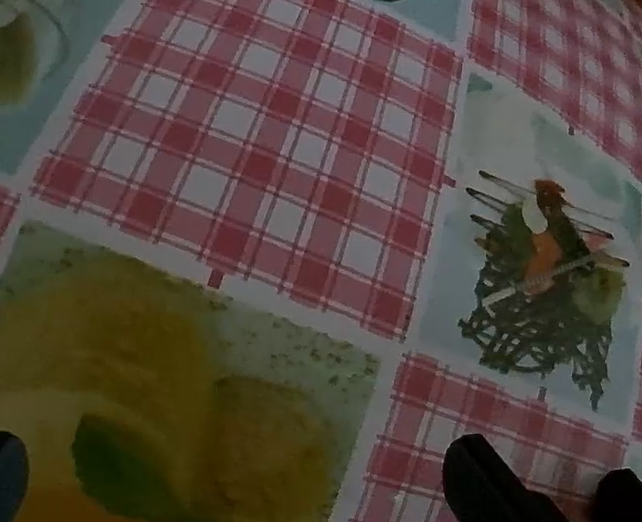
What depth would a depth sensor at the camera report for the spot at (597, 242)?
A) 20 cm
B) 41 cm
A) 20 cm
How far does the camera sit from the spot at (609, 252)?
A) 39 cm
B) 75 cm
C) 20 cm
D) 143 cm
C) 20 cm
What's the depth of the spot at (91, 245) in this frame?
A) 13 cm
B) 28 cm
C) 61 cm
D) 6 cm
A) 13 cm
distance the spot at (419, 458) and the spot at (609, 252)
A) 28 cm
B) 6 cm
C) 3 cm
D) 13 cm
D) 13 cm
